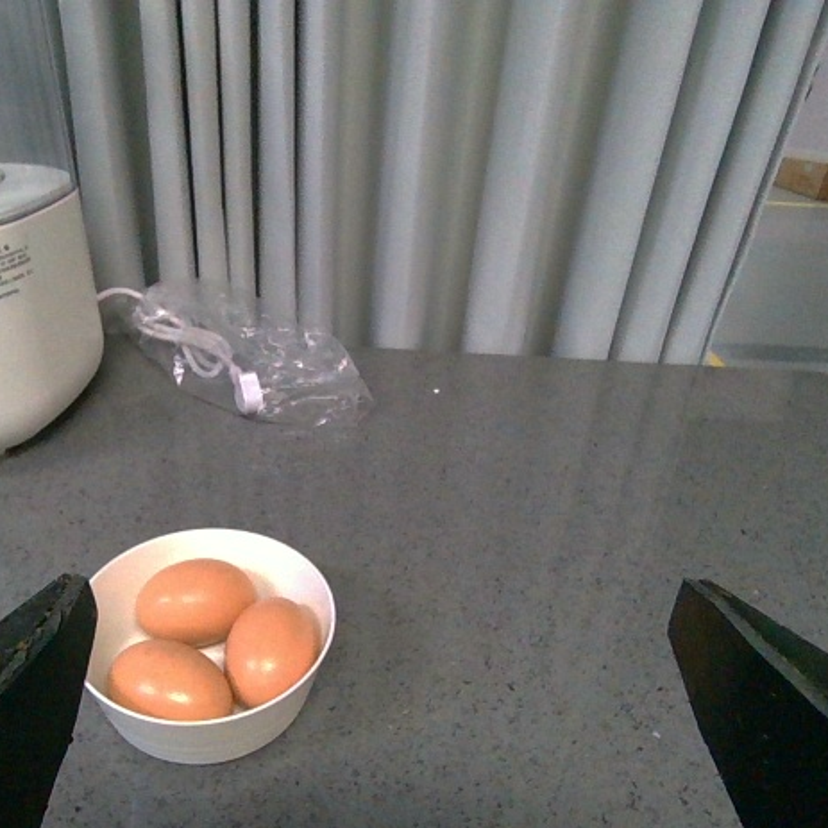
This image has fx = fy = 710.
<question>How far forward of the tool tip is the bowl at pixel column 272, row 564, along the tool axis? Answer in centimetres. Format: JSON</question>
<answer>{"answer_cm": 20.9}</answer>
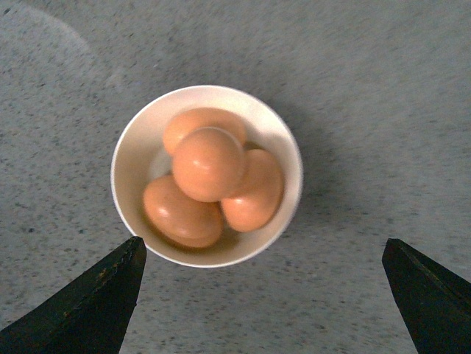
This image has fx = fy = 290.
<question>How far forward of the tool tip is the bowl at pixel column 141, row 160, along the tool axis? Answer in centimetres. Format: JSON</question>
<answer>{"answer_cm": 10.8}</answer>
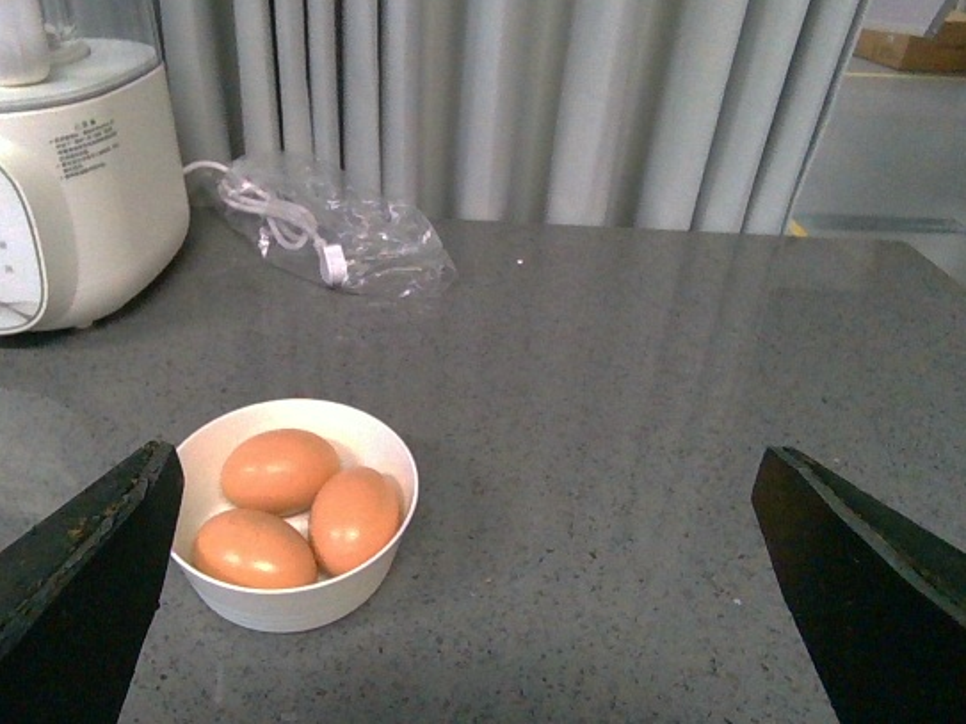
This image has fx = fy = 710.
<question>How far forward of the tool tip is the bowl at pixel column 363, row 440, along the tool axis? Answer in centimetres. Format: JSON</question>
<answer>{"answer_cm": 20.5}</answer>
